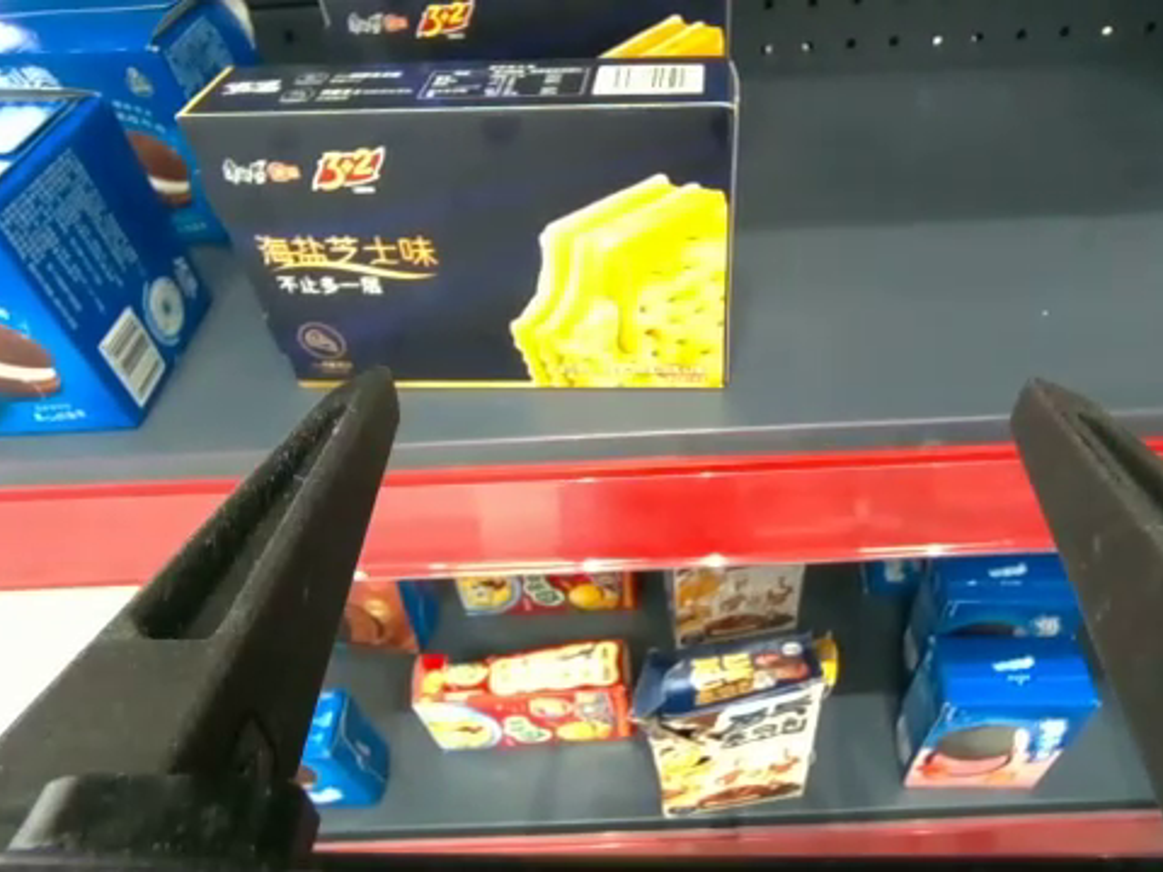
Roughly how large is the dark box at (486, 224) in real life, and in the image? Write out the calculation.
Actual span ≈ 15.4 cm
Edge pixels: (228, 224), (730, 224)
Apparent span = 730 − 228 = 502 px
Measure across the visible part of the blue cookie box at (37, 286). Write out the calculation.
Actual span ≈ 11.3 cm
Edge pixels: (37, 95), (37, 432)
Apparent span = 432 − 95 = 337 px
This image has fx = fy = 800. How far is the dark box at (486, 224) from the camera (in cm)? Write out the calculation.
Distance = focal length × actual span / apparent span = 800 × 15.4 / 502 = 24.5 cm
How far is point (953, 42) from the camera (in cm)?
44.1
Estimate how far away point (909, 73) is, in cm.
44.9
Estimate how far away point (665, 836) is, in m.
0.574
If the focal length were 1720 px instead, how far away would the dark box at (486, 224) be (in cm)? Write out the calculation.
Distance = focal length × actual span / apparent span = 1720 × 15.4 / 502 = 52.8 cm
